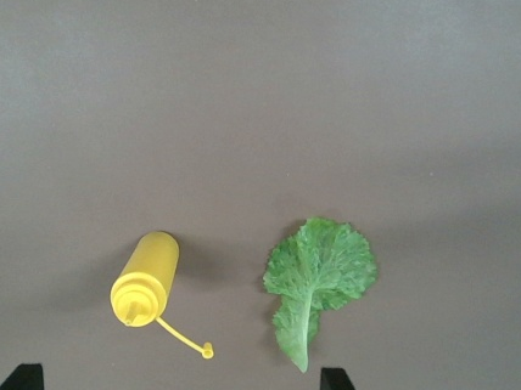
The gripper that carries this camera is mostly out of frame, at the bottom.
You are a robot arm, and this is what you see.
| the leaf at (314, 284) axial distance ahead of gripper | 34.4 cm. |
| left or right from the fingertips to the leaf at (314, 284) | Right. |
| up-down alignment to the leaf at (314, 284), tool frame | Down: 6.6 cm. |
